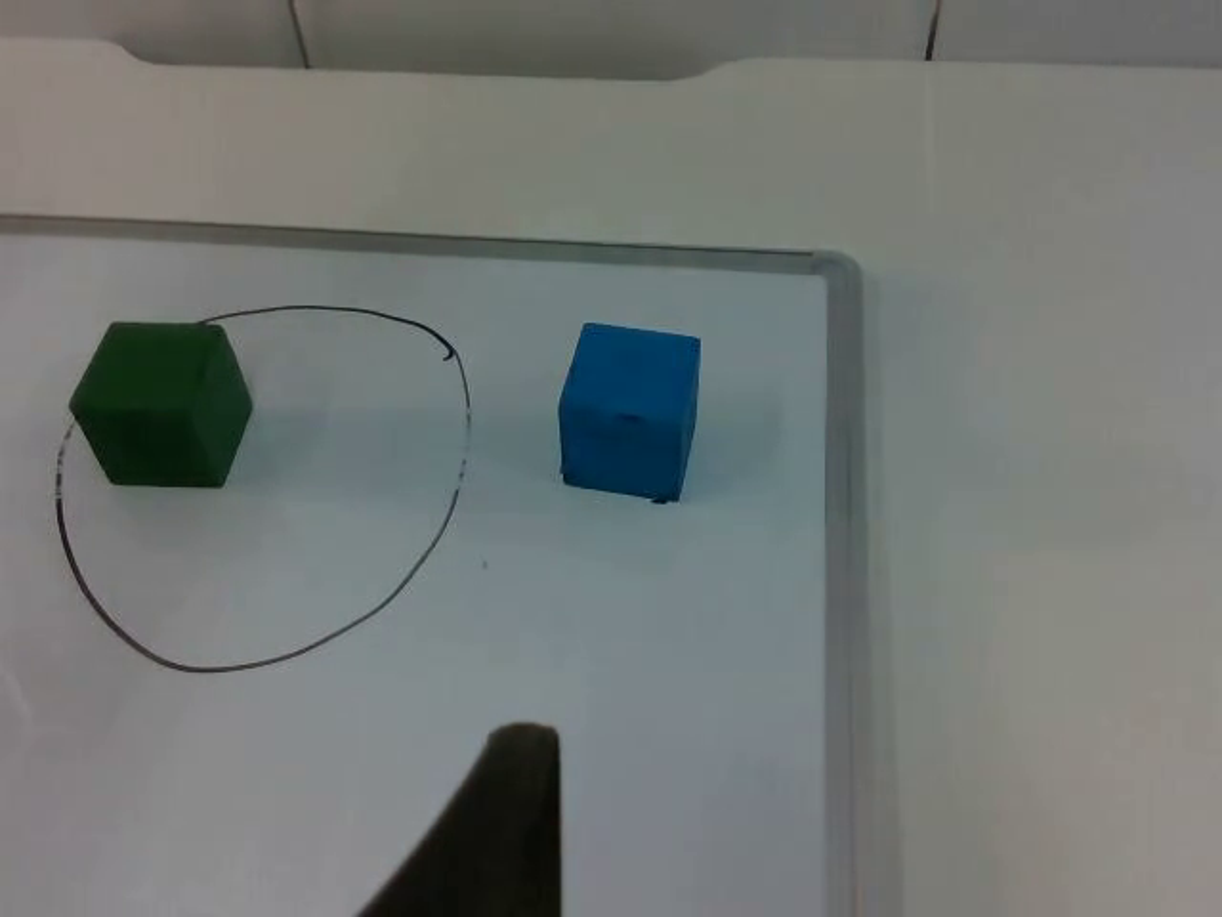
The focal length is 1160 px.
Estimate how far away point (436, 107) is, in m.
0.693
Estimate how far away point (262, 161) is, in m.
0.658
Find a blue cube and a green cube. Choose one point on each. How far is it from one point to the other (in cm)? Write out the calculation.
Blue cube: at (631, 409), depth ≈ 44.6 cm
Green cube: at (163, 405), depth ≈ 45.4 cm
Offset across the image ≈ 18.1 cm
Depth offset = 45.4 - 44.6 = 0.8 cm
Distance = √(offset across the image² + depth offset²) = √(18.1² + 0.8²) = 18.1 cm
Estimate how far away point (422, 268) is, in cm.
58.9
